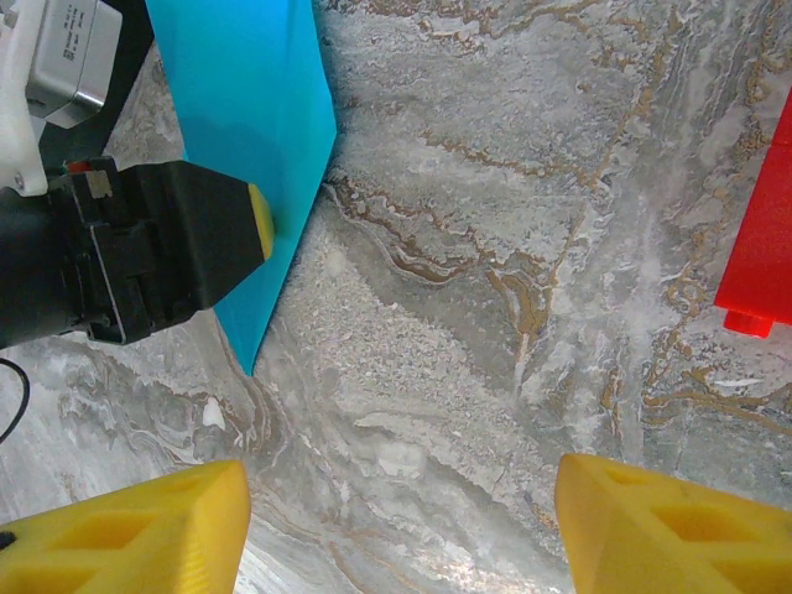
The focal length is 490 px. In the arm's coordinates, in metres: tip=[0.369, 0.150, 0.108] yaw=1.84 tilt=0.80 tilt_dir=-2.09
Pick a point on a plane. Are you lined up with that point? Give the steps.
Plane: at (248, 124)
Where the gripper would land, going straight down: (556, 418)
Offset right in the image ≈ -0.143 m
Offset up in the image ≈ 0.139 m
Image right, in the arm's axes = (cos(yaw), sin(yaw)) = (cos(1.84), sin(1.84)) = (-0.266, 0.964)
Image up, in the arm's axes = (-sin(yaw), cos(yaw)) = (-0.964, -0.266)
Move = offset right * image right + offset up * image up = -0.143 * (-0.266, 0.964) + 0.139 * (-0.964, -0.266) = (-0.096, -0.175) m
Target = tip + move = (0.369, 0.150) + (-0.096, -0.175) = (0.273, -0.025) m
Length of the move = sqrt((-0.096)^2 + (-0.175)^2) = 0.200 m
Lined up (within 0.02 m)? 0.200 >= 0.02, so no
